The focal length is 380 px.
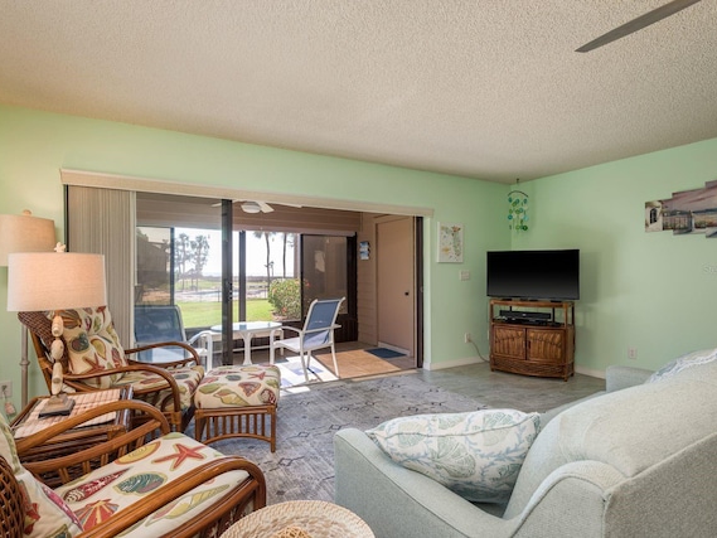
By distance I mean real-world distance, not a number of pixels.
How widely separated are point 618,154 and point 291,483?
4.30 meters

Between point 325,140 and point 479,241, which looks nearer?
point 325,140

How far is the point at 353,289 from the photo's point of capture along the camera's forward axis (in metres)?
6.71

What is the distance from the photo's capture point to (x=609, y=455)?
27.6 inches

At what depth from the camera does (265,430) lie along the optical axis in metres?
2.82

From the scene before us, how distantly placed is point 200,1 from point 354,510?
2.16m

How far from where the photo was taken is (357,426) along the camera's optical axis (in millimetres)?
2941

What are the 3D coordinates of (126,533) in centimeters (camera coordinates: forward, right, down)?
(109, -67, 77)

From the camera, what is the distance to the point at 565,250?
14.6 feet

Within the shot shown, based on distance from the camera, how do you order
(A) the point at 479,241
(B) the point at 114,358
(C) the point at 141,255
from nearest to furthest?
(B) the point at 114,358
(C) the point at 141,255
(A) the point at 479,241

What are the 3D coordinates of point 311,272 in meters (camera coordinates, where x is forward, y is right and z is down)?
(6.38, -0.79, 0.06)

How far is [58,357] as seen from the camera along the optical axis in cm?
191

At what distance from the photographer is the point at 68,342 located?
2.22 metres

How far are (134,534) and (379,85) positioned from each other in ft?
8.28

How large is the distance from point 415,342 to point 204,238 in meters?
2.81

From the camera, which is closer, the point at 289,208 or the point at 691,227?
the point at 691,227

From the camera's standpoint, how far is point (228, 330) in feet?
11.8

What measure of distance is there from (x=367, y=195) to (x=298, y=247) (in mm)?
2326

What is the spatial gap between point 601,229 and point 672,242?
66cm

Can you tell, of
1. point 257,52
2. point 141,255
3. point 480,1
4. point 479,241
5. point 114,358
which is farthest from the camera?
point 479,241

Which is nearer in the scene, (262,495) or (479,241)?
(262,495)

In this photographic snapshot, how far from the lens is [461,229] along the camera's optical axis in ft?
16.2

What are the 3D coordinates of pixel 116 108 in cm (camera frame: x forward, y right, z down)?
(278, -179, -118)
